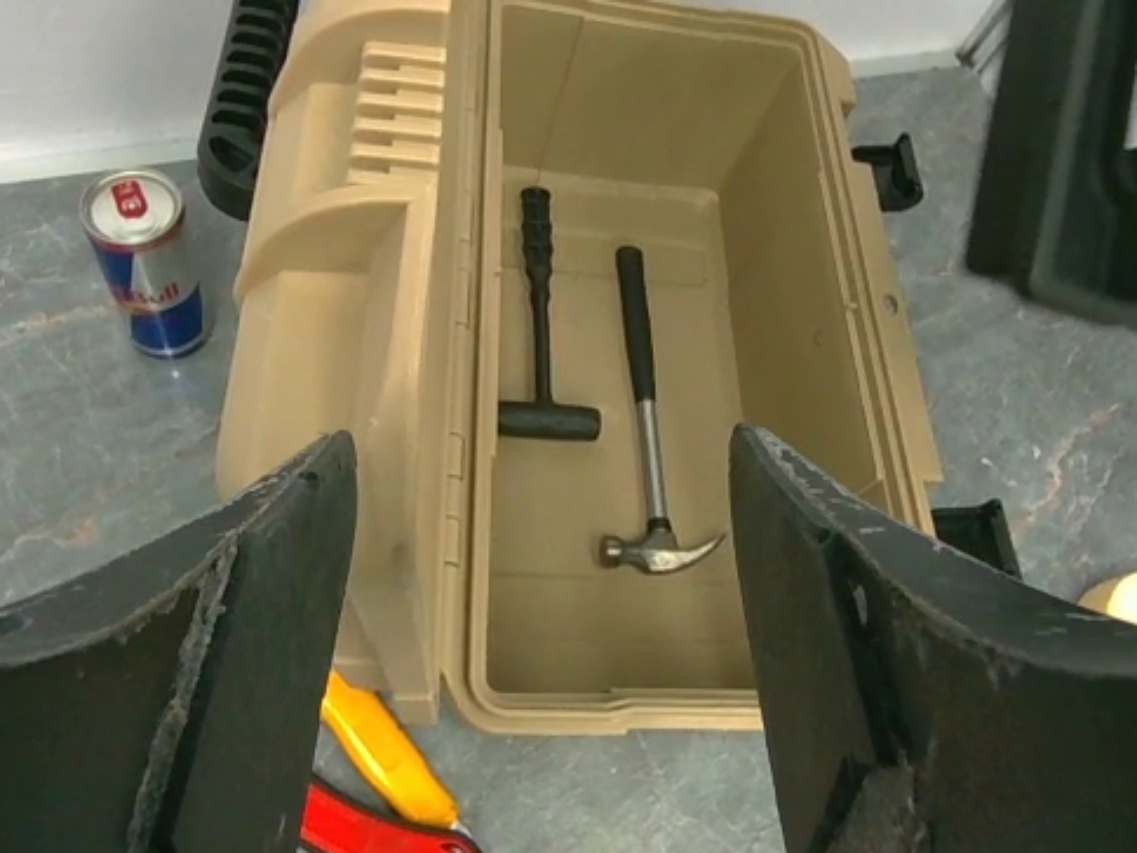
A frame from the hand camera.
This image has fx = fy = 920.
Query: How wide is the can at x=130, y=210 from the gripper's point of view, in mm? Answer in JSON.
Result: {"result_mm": 45}
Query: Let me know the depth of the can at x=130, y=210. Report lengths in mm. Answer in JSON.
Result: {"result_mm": 493}
